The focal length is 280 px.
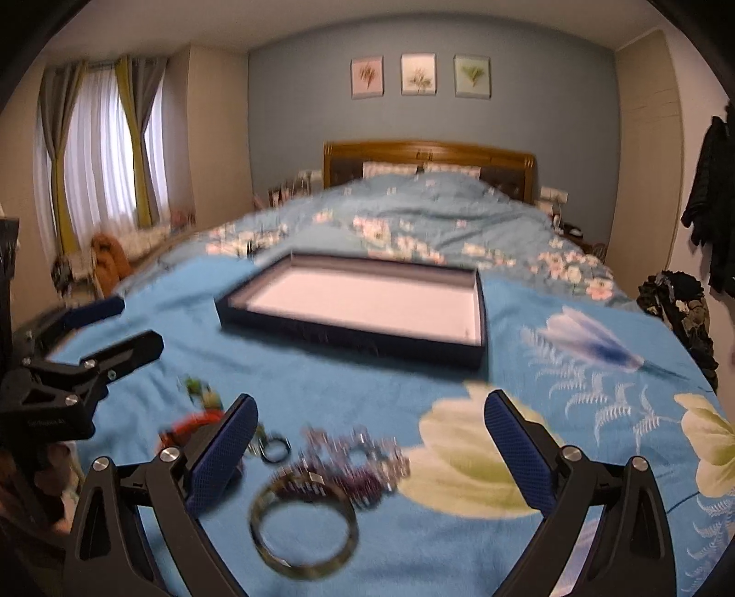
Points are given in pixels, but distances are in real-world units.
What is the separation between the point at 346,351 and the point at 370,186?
6.258ft

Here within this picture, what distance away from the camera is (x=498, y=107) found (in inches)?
63.61

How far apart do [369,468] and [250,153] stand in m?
3.248

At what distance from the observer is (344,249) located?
0.678 meters

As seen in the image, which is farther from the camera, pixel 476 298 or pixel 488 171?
pixel 488 171

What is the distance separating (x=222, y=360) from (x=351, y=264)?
0.795 feet

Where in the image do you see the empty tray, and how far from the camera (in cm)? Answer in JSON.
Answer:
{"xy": [354, 329], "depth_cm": 25.4}

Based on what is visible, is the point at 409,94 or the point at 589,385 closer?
the point at 589,385

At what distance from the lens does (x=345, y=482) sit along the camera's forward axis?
0.506ft

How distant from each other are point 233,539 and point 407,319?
0.272 m

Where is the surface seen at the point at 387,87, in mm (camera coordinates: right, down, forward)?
(159, -1957, 1805)

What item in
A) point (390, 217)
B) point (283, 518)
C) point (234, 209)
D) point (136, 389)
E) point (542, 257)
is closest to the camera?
point (283, 518)

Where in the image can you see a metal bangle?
(303,528)

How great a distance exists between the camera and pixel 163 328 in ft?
0.992

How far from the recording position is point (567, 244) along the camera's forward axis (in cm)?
85.8

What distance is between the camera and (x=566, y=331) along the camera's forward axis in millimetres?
287

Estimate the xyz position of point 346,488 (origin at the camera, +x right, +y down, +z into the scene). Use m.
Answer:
(-0.014, 0.105, 0.151)

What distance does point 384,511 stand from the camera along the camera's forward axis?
138 millimetres

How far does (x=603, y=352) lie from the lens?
246 mm
